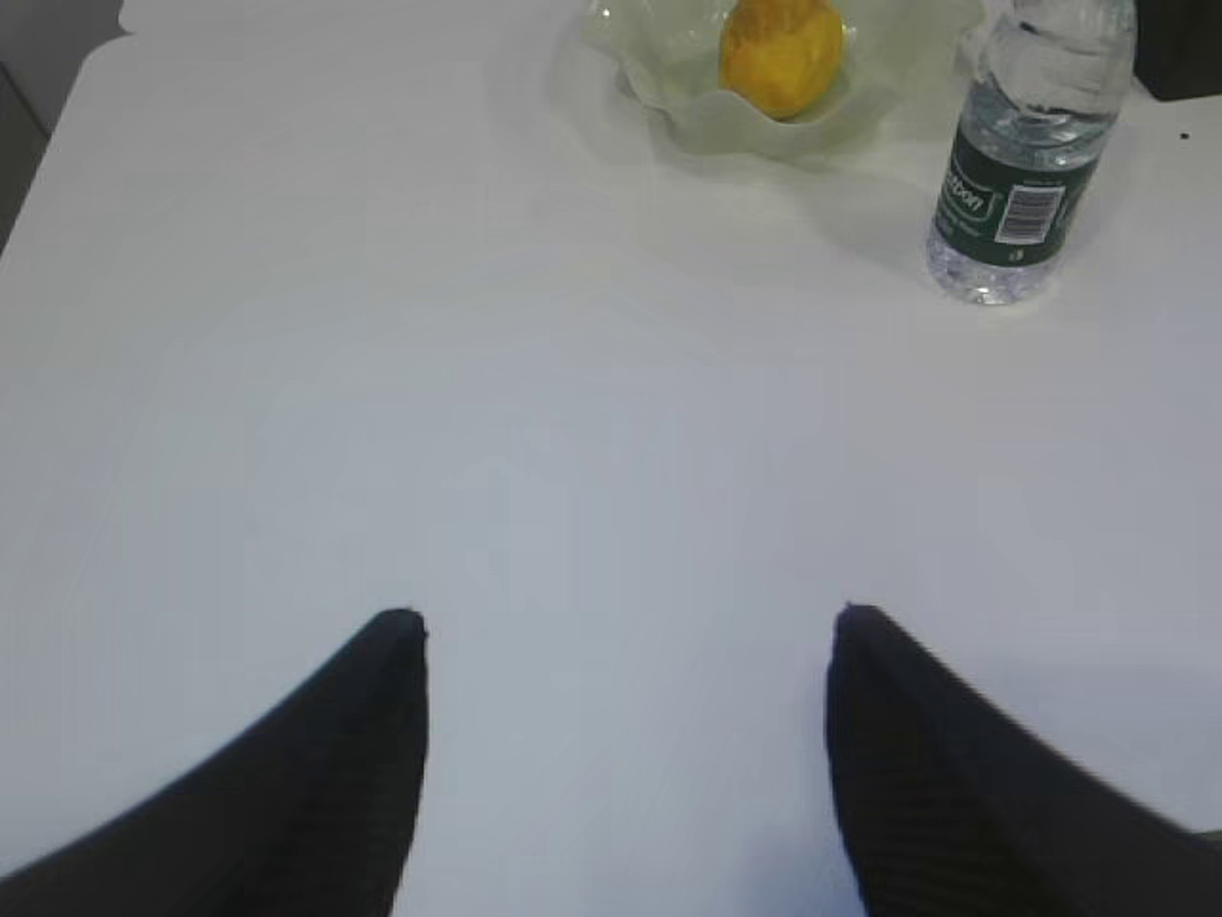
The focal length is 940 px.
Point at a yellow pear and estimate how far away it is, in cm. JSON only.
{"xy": [783, 46], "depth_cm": 49.1}
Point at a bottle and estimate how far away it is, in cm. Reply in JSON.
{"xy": [1054, 71], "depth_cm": 35.0}
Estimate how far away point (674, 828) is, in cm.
30.8
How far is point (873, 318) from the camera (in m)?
0.437
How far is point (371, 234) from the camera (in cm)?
49.3
